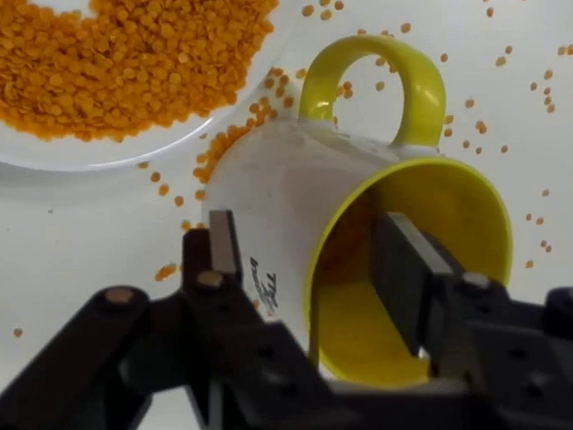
Can you see whether the spot at column 516, row 217 or the spot at column 33, row 149 is farther from the camera?
=> The spot at column 516, row 217
Does the camera see the spot at column 64, row 16 from a shorter distance than the spot at column 215, row 178? Answer yes or no.
=> Yes
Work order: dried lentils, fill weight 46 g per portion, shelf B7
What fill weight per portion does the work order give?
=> 46 g
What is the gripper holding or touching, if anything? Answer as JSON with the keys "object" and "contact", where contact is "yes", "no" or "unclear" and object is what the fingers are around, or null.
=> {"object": "mug", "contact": "unclear"}
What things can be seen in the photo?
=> A mug lying on its side, a plate with a pile of small lentil-like pieces, more of those pieces scattered on a white surface, and a dark gripper.
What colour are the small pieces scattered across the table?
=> Orange
Compute the norm of the vector from the white mug at pixel column 280, row 199 to the spot at column 516, row 217.
=> 204 mm
Relative to the camera, is the spot at column 220, row 192 nearer than the spot at column 521, row 272? Answer yes or no.
=> Yes
